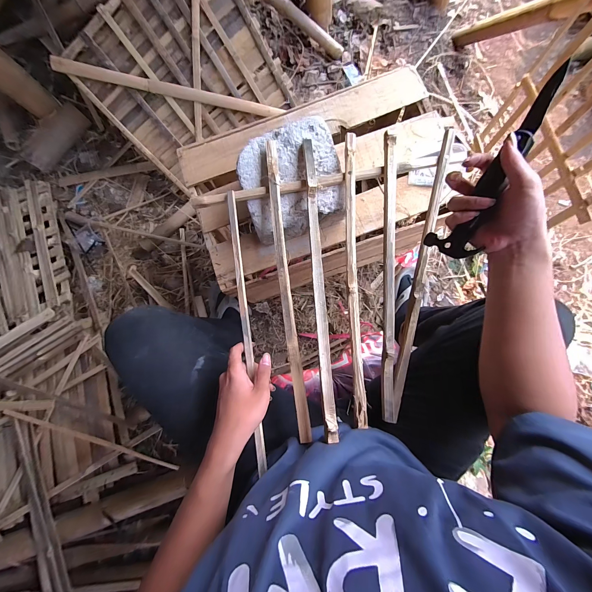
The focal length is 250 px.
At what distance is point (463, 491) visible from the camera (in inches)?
9.19

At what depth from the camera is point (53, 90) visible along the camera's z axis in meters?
0.99

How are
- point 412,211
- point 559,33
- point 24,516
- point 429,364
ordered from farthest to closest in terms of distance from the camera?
point 24,516 > point 559,33 > point 412,211 > point 429,364

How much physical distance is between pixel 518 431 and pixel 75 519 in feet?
3.63

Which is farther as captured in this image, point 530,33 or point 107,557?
point 530,33

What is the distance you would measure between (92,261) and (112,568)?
95.7 cm

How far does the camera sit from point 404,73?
1.887 ft

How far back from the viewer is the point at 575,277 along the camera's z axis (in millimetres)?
868

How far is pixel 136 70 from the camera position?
2.398 feet

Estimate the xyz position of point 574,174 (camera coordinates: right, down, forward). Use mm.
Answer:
(670, -291, 604)

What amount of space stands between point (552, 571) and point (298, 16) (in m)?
1.44

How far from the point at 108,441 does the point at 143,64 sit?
112.6 centimetres

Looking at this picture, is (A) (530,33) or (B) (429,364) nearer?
(B) (429,364)

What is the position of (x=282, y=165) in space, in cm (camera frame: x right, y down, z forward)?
(-2.6, -25.0, 47.9)

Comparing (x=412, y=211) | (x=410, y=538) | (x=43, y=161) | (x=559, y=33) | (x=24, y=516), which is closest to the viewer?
(x=410, y=538)

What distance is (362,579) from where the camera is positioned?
6.75 inches

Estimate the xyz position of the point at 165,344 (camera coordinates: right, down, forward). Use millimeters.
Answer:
(-204, 76, 394)

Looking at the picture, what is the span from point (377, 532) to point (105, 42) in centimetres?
117.6

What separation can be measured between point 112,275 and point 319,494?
98.6 centimetres

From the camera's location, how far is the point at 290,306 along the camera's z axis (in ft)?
1.38

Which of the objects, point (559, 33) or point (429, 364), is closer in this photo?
point (429, 364)

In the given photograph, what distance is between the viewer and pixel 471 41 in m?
0.92

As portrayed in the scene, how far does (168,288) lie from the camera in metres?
0.89
